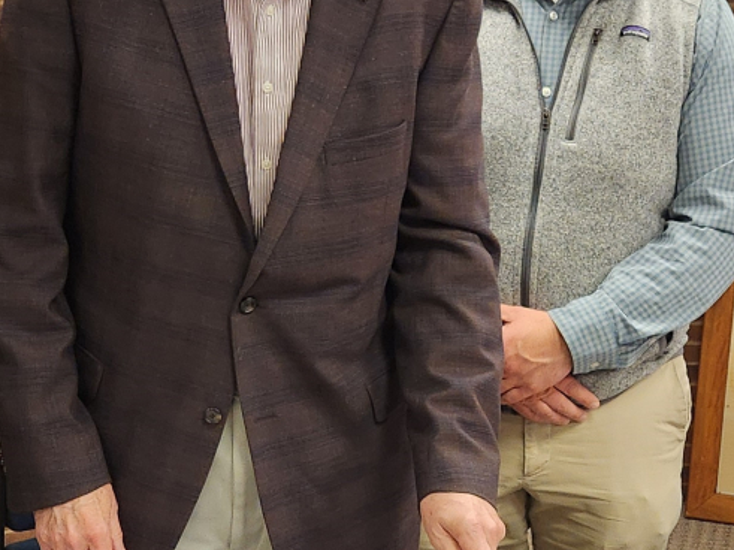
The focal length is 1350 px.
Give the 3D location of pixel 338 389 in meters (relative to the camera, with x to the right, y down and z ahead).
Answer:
(-0.04, 0.14, 1.64)

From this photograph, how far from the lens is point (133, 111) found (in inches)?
60.7

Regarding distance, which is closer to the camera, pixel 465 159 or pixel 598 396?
pixel 465 159

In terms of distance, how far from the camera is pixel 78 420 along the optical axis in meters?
1.56

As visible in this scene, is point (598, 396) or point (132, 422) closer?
point (132, 422)

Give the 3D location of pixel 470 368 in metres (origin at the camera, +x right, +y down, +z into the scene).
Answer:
(0.12, 0.11, 1.65)

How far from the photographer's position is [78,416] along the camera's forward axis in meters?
1.57

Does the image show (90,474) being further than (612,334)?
No

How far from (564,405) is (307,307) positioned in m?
0.64

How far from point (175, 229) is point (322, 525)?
405mm

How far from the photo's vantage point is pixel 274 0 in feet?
5.27

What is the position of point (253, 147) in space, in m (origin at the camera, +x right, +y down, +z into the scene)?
(-0.14, -0.15, 1.60)

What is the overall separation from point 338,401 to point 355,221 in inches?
8.7

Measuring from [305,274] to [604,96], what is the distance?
739 mm

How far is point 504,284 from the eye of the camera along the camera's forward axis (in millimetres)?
2142

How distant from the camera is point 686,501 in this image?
15.1 ft

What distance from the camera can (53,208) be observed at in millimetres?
1571

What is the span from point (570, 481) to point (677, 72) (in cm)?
66

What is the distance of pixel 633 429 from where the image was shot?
2.14 m

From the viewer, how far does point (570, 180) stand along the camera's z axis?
2.12m

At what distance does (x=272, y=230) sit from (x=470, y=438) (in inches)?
13.3
